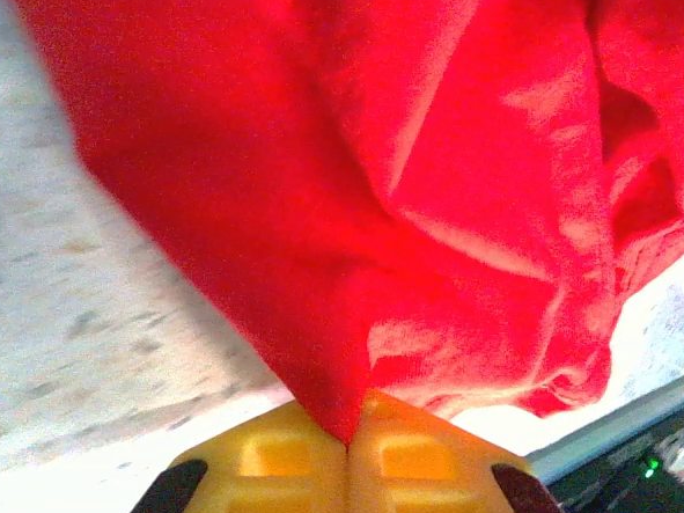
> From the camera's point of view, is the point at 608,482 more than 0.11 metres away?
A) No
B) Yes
B) Yes
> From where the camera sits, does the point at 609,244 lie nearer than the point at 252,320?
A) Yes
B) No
B) No
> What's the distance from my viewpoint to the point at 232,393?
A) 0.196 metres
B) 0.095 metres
B) 0.095 metres
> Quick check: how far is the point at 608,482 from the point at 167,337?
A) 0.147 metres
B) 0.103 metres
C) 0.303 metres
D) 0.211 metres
C) 0.303 metres
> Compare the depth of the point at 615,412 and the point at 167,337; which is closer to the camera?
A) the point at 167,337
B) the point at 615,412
A) the point at 167,337
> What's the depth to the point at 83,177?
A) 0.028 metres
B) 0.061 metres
B) 0.061 metres
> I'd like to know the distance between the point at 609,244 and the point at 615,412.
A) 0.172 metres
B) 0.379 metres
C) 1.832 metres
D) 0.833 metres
A) 0.172 metres
